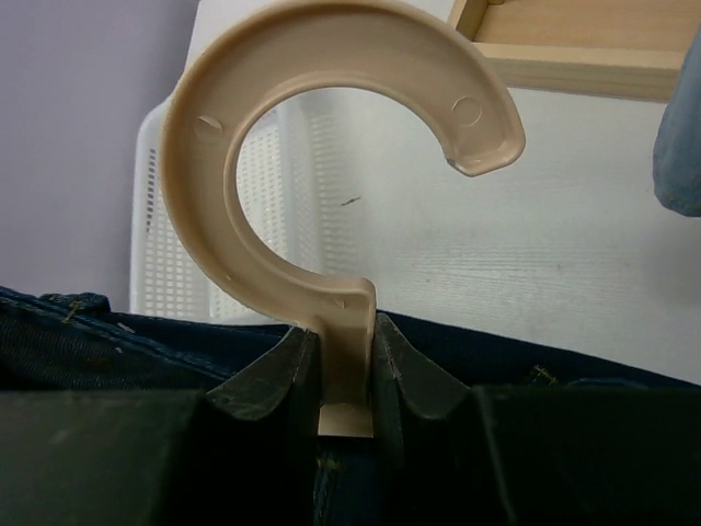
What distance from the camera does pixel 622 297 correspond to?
0.37 metres

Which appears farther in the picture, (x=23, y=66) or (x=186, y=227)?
(x=23, y=66)

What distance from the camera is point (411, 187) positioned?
19.66 inches

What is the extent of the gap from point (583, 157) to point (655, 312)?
0.512ft

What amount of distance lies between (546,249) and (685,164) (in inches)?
8.39

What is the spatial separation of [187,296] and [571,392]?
2.041 feet

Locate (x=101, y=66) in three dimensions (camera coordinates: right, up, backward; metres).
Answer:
(-0.413, 0.326, -0.712)

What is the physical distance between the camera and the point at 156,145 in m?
0.63

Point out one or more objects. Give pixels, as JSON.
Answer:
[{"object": "hanger", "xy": [197, 164]}]

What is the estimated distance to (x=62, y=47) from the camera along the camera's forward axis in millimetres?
661

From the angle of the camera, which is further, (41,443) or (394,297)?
(394,297)

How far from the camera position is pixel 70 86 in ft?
2.21

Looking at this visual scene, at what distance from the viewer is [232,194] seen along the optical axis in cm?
10.4

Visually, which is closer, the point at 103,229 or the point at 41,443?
the point at 41,443

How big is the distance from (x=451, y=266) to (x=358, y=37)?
387 mm

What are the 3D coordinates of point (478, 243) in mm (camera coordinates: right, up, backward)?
(134, 18, -446)

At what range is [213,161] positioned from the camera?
100 mm

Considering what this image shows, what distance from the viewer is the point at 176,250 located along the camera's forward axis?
2.020ft
